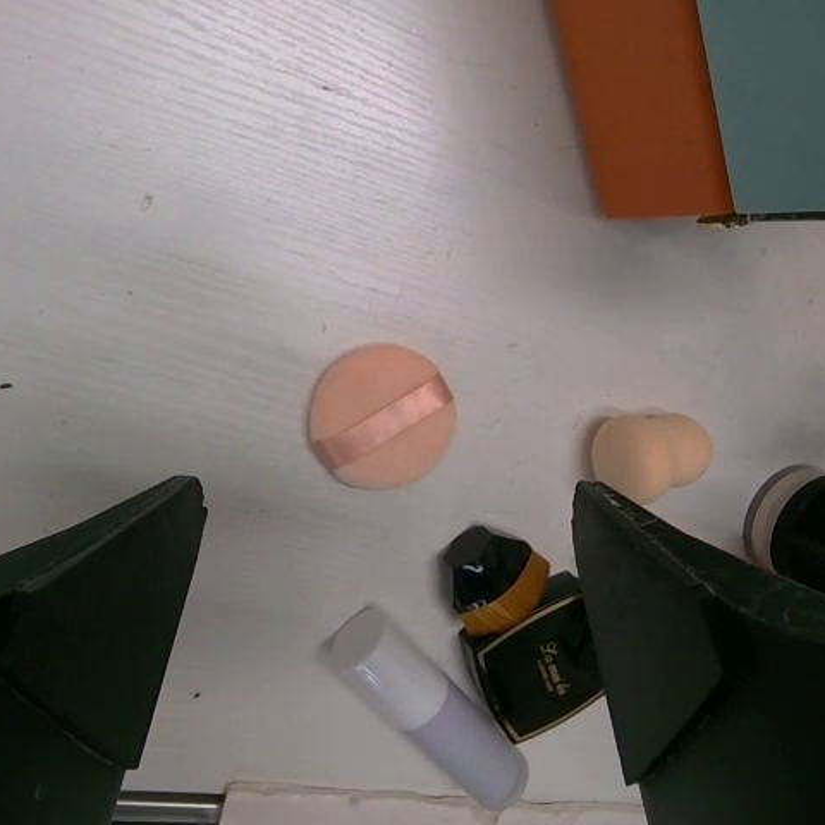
Query: With image rows numbered from the top starting at zero, is the row number of the black-and-gold cap at pixel (492, 573) larger than that of the white tube?
Result: no
Query: Tearing strips off a print of this image starting at its bottom, which of the white tube or the puff is torn away first?
Result: the white tube
